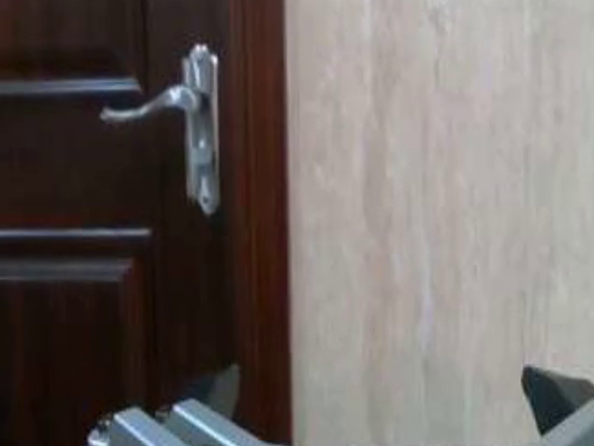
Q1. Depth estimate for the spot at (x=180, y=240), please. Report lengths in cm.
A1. 72.8 centimeters

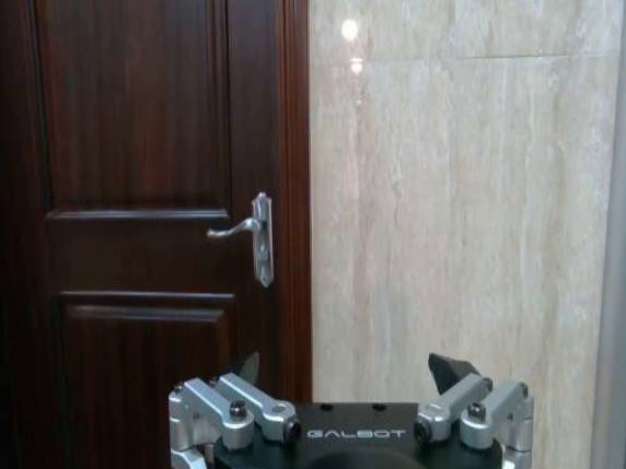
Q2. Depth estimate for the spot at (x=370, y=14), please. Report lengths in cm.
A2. 59.6 centimeters

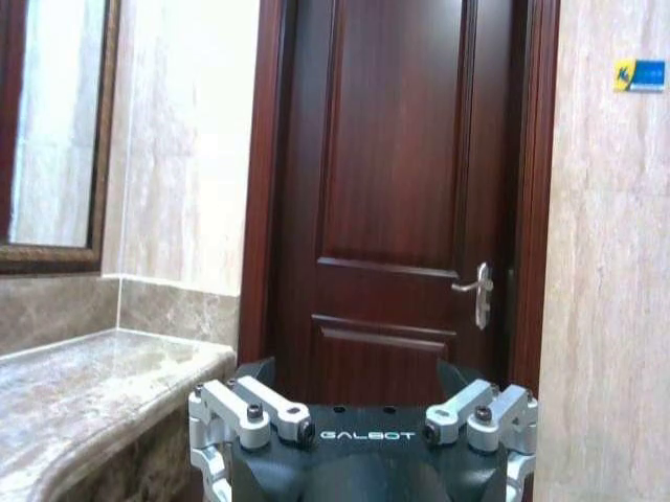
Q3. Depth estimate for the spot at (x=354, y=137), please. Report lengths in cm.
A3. 104.1 centimeters

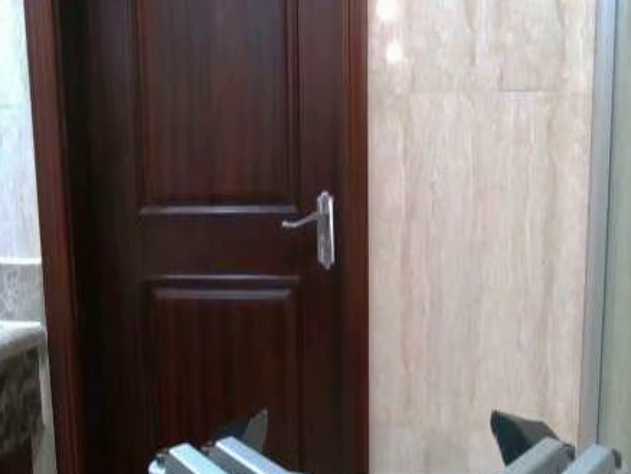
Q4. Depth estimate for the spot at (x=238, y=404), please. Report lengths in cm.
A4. 126.2 centimeters

